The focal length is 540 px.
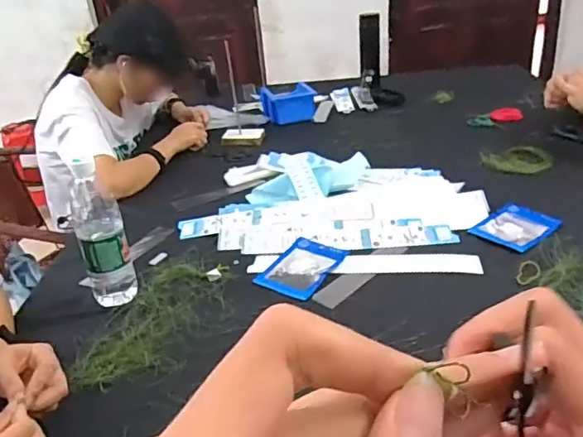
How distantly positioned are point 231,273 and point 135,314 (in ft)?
0.558

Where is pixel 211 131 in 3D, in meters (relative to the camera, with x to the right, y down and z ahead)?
(-0.227, -0.248, 1.528)

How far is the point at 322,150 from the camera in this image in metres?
1.461

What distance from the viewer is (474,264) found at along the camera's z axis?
85.2 centimetres

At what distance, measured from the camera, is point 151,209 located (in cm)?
119.3

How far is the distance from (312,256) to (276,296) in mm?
107

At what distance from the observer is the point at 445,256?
2.852 ft

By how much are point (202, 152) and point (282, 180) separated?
1.352 ft

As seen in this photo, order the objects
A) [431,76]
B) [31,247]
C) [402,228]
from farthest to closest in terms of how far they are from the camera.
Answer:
[431,76] > [31,247] > [402,228]

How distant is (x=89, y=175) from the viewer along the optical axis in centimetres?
75.1

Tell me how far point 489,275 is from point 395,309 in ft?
0.535

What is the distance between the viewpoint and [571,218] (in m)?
0.985

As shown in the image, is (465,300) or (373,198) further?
(373,198)

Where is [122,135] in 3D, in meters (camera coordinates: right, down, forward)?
(-0.463, -0.229, 1.481)

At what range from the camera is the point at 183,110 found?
5.567 feet

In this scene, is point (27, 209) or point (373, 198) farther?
point (27, 209)

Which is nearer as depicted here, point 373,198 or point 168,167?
point 373,198

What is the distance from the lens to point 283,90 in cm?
169.1

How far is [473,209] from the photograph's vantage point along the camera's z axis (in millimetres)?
979

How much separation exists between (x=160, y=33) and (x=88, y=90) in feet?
0.798

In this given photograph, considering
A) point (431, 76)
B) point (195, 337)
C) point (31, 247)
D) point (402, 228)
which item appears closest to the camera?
point (195, 337)

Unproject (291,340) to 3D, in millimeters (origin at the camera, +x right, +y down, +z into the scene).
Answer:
(0, 30, 131)

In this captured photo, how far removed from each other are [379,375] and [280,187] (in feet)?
3.255
